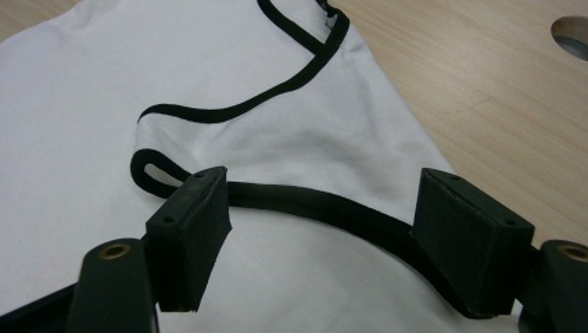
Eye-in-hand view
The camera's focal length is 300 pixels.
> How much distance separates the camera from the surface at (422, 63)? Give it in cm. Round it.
Its depth is about 21 cm.
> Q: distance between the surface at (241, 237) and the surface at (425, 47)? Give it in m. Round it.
0.18 m
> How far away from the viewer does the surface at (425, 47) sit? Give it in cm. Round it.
The depth is 21 cm.
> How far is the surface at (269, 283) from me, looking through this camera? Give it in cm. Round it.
Maybe 14 cm.
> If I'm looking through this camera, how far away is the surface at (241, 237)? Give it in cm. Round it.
15 cm from the camera.
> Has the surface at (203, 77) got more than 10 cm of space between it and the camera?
yes
